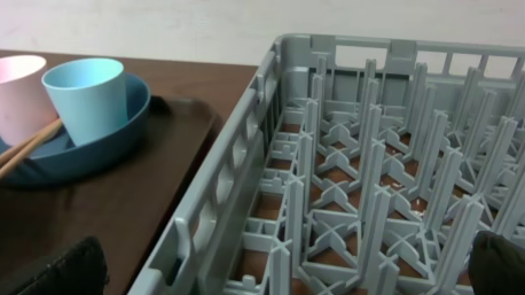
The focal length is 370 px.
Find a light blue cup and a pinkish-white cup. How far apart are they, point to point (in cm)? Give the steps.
Light blue cup: pixel (100, 85), depth ≈ 35.6 cm
Pinkish-white cup: pixel (2, 82), depth ≈ 35.6 cm
Offset across the image ≈ 9.5 cm
Depth offset = 35.6 - 35.6 = 0.0 cm
Straight-line distance = sqrt(offset across the image^2 + depth offset^2) = sqrt(9.5^2 + 0.0^2) = 9.5 cm
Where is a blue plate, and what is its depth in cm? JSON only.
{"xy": [61, 162], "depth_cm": 33.4}
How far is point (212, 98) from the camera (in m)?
0.527
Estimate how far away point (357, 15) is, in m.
0.560
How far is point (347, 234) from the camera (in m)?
0.300
